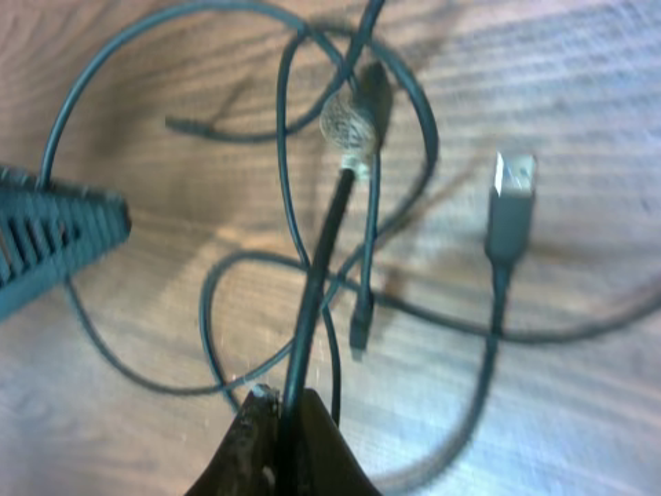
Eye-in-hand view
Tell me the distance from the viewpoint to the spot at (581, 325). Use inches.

6.6 inches.

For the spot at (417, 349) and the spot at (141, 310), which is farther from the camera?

The spot at (141, 310).

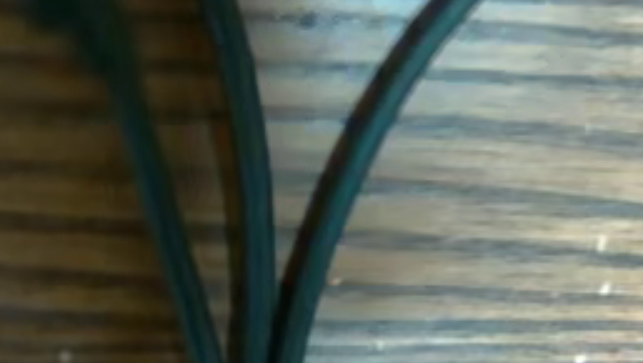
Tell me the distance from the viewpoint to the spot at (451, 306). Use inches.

3.6 inches.

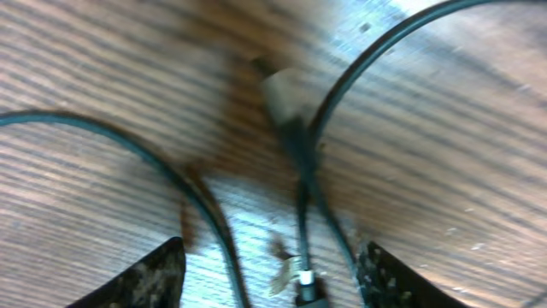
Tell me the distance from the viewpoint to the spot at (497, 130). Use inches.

3.4 inches.

